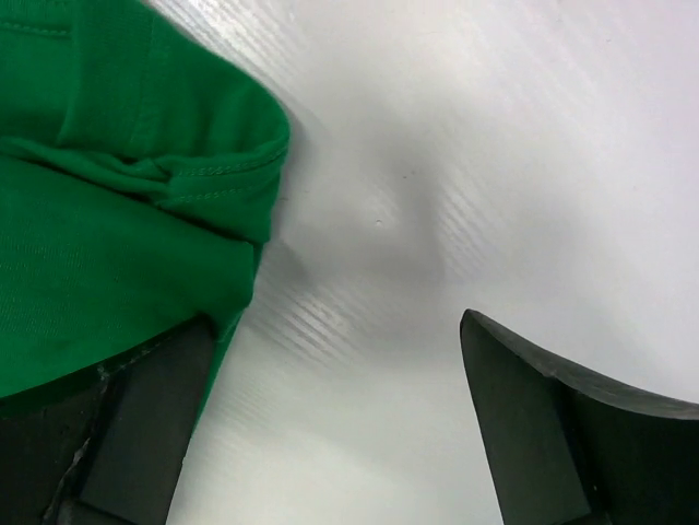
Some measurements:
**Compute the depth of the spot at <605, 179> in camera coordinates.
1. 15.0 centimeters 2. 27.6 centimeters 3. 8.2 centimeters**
1

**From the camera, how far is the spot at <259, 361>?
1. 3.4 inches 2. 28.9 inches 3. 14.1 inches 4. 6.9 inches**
4

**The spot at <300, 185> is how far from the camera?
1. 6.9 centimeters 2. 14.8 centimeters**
2

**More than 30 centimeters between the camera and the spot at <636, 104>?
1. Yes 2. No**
2

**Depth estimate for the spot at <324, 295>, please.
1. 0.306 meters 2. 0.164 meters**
2

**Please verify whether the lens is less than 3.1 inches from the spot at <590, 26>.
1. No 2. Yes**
1

